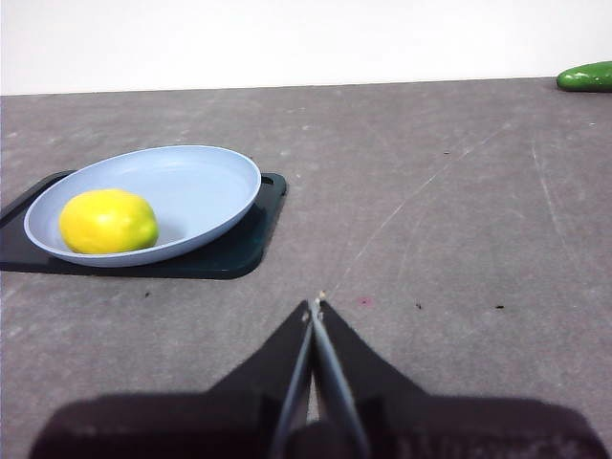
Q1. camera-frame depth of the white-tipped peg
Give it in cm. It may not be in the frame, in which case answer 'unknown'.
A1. unknown

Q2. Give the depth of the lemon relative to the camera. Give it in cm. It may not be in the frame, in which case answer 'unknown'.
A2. 30.9 centimetres

